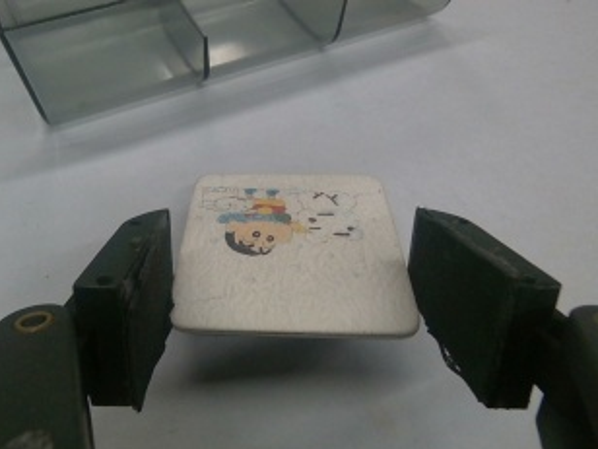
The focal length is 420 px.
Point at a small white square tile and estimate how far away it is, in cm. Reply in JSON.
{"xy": [294, 255], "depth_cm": 9.6}
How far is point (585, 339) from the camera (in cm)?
5.6
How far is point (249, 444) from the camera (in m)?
0.102
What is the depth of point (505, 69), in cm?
18.3
